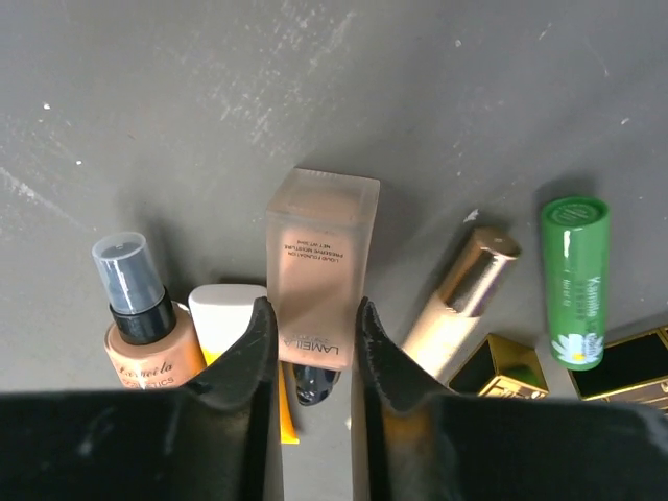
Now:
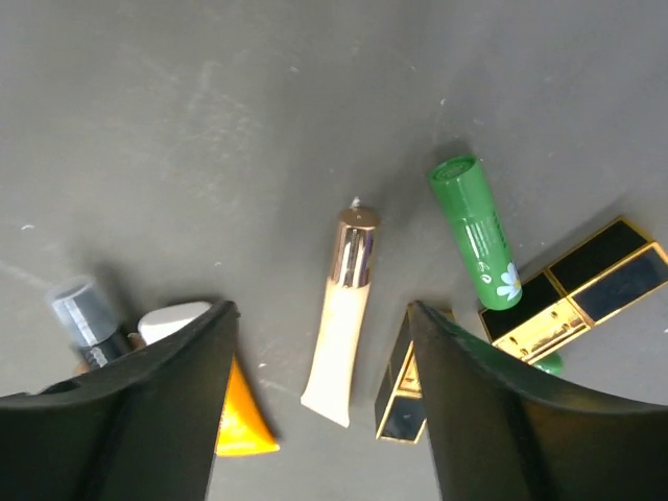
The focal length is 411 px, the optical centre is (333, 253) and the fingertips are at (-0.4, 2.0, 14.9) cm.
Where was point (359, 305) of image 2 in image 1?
[462, 335]
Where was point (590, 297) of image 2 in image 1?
out of view
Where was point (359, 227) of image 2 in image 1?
[496, 252]
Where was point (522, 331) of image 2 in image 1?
[618, 395]
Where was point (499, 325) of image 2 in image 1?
[591, 383]
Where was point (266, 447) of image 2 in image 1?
[289, 439]
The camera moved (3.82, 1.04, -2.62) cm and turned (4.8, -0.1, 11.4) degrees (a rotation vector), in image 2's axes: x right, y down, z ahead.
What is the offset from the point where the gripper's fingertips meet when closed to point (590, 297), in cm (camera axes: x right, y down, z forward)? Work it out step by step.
Same point in image 1: out of view, so can't triangulate
Depth ≈ 16.7 cm
Right of the camera ≈ 10.6 cm
Down from the camera ≈ 1.8 cm
From the fingertips = (right, down, depth) − fingertips = (10.6, 1.8, 16.7) − (-0.4, 2.0, 14.9) = (11.0, -0.2, 1.8) cm
Would the fingertips close on that exact spot? no
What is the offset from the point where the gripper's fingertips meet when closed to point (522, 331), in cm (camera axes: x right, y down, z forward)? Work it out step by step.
Same point in image 1: (618, 395)
Lens distortion: small
Without the rotation = (618, 395) rotated by (-4.8, 0.1, -11.4) degrees = (653, 373)
Parallax in x = 653 − 522 = 131 px
Pixels from centre = 653 − 333 = 320 px
Depth = (focal length × move right − pixels from centre × move ahead) / parallax = (411 × 3.82 − 320 × (-2.62)) / 131 = (1570.02 − (-838.4)) / 131 = 2408.42 / 131 = 18.4 cm
Right of the camera = (x − centre x) × depth / focal length = (522 − 333) × 18.4 / 411 = 8.5 cm
Down from the camera = (y − centre y) × depth / focal length = (331 − 253) × 18.4 / 411 = 3.5 cm
From the fingertips = (right, down, depth) − fingertips = (8.5, 3.5, 18.4) − (-0.4, 2.0, 14.9) = (8.9, 1.5, 3.5) cm
Would the fingertips close on that exact spot? no
